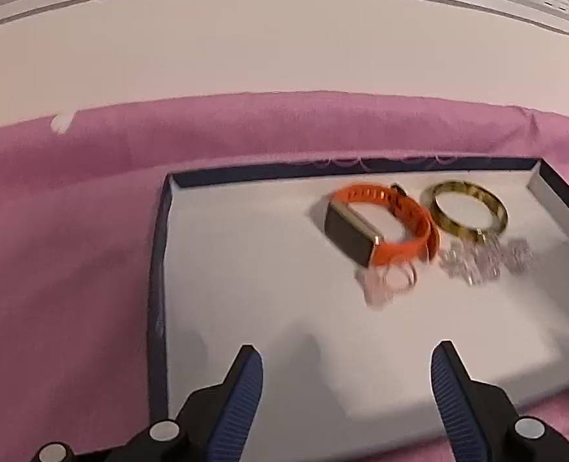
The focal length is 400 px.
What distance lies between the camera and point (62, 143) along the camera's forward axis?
0.293m

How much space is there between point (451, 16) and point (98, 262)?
1.079 ft

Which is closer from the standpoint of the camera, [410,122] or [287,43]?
[287,43]

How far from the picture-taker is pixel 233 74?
0.308 meters

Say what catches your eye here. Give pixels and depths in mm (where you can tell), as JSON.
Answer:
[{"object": "clear bead bracelet", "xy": [485, 261]}, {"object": "white tray", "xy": [244, 287], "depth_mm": 216}, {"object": "orange watch", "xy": [381, 229]}, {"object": "tortoiseshell bangle", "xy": [466, 216]}]

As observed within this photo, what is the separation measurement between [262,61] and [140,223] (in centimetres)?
16.0

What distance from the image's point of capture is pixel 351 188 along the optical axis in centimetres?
26.0

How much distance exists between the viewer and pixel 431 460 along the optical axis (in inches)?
5.73

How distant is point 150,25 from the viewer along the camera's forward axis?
0.272 metres

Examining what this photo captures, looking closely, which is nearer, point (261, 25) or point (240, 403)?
point (240, 403)

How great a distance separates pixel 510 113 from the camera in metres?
0.338

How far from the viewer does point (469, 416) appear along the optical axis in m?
0.076

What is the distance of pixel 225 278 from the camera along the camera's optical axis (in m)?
0.220

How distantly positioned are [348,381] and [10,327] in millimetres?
192

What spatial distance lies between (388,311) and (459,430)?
4.96 inches

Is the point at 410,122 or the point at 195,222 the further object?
the point at 410,122

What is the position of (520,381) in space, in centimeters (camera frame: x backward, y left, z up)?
(-17.1, -12.0, -7.8)

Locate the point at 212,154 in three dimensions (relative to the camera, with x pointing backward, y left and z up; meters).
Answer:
(-0.319, 0.060, 0.062)
